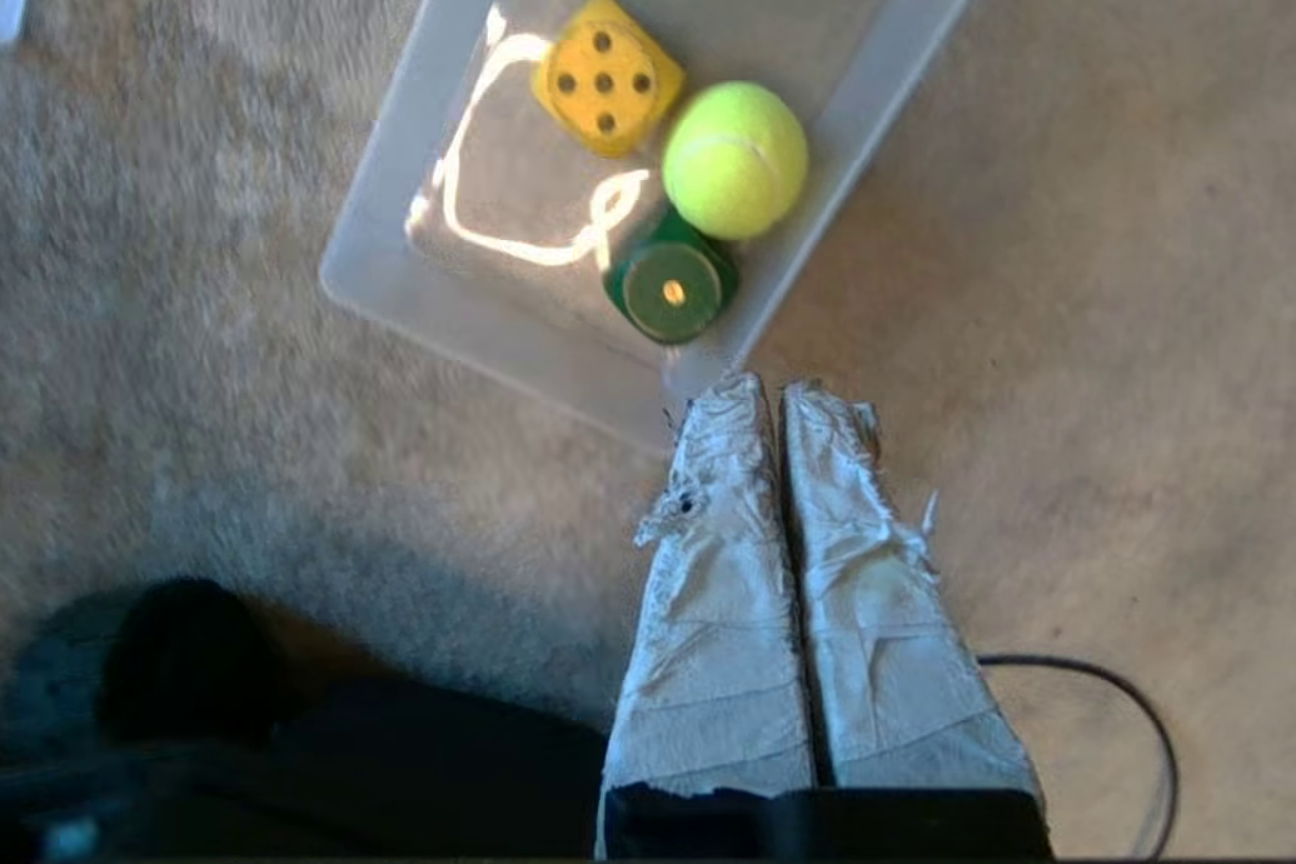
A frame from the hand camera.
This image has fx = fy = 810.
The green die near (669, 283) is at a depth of 37 centimeters.
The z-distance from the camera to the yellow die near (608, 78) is 33 centimeters.
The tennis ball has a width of 6 centimeters.
